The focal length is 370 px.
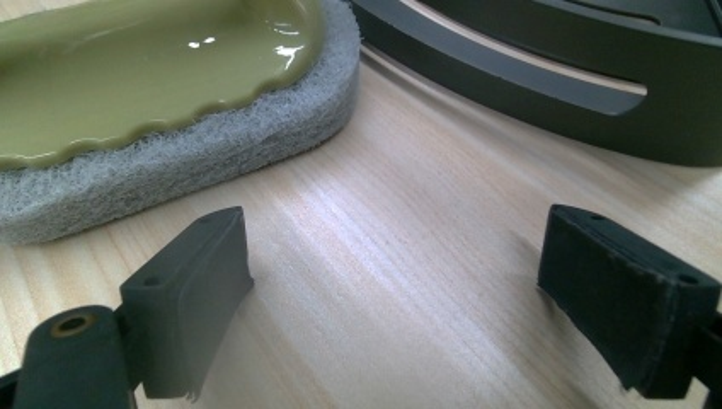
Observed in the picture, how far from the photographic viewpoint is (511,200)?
113 mm

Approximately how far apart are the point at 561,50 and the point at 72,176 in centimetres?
13.4

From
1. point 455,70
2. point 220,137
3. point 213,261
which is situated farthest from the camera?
point 455,70

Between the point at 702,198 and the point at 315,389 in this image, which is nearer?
the point at 315,389

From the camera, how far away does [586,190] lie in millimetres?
114

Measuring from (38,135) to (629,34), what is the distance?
5.94 inches

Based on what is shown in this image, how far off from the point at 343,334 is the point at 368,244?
0.03m

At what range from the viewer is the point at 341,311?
0.10m

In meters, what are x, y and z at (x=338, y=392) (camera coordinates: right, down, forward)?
(-0.005, 0.045, 0.088)

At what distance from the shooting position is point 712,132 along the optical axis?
0.10 metres

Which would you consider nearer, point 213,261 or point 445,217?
point 213,261

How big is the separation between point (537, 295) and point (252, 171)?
0.09 metres

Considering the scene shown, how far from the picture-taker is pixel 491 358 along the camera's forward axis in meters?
0.09

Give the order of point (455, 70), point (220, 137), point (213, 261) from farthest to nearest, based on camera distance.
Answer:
1. point (455, 70)
2. point (220, 137)
3. point (213, 261)

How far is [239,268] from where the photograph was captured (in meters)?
0.08

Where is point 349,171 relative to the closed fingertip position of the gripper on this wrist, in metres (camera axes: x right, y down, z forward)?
(-0.012, -0.017, 0.006)

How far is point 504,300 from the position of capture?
98 millimetres

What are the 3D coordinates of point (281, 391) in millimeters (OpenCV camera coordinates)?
(-19, 45, 88)

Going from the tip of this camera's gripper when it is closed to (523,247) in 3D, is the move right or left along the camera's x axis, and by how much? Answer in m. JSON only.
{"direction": "right", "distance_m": 0.038}

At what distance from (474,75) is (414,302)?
7.7 cm

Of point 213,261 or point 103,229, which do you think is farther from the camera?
point 103,229

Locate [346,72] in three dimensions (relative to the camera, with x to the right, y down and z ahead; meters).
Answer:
(-0.004, -0.039, 0.111)

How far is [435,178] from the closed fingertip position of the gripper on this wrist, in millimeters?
21

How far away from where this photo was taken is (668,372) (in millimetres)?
62

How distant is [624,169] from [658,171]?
0.035 ft

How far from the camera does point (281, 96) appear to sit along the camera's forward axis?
105 mm

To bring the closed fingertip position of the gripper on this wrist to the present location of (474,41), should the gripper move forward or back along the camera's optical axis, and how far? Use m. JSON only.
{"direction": "forward", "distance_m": 0.031}
